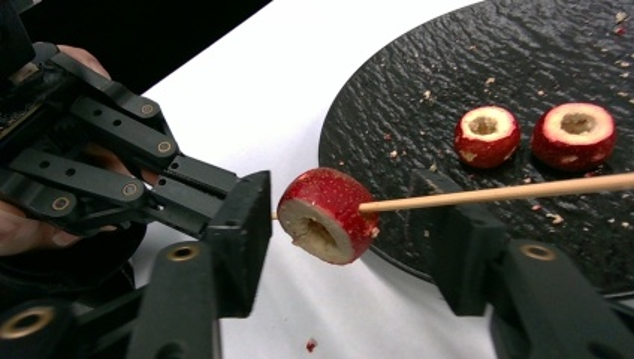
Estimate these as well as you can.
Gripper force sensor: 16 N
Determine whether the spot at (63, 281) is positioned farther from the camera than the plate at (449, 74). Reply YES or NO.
NO
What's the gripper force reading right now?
16 N
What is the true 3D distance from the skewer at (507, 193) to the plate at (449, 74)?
179 millimeters
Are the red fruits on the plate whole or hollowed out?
Cored, with tops cut off.
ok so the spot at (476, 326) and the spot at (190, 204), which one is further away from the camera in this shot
the spot at (476, 326)
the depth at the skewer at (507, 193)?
63 millimeters
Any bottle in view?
No, none visible.
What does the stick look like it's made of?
It looks like pale wood, maybe bamboo.
